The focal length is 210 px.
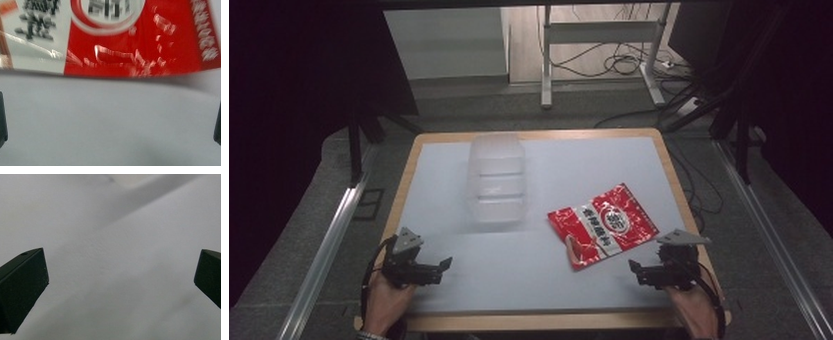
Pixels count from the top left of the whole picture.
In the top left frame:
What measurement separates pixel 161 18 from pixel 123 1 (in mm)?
36

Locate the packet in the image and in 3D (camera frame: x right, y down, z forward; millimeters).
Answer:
(80, 17), at (-25, -53, 171)

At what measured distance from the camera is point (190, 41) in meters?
0.15

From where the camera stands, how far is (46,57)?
150 millimetres

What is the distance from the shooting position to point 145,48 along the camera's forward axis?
15.6 centimetres

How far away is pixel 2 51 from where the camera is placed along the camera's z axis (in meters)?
0.14

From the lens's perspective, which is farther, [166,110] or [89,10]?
[89,10]

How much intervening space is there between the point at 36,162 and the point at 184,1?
6.02 inches

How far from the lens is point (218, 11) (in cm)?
19.1

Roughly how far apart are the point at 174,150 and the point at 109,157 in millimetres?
40

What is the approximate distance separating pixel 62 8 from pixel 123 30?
0.05 metres

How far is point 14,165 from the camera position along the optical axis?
4.82 inches

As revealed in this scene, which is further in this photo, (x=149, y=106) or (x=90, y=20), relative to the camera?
(x=90, y=20)

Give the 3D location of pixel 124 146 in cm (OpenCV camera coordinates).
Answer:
(0.8, 4.0, 13.3)

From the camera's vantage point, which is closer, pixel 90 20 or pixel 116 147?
pixel 116 147

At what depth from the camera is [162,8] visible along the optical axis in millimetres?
169

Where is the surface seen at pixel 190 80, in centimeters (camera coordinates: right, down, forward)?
(5.7, -0.2, 15.9)

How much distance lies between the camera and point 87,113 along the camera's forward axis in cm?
14.1
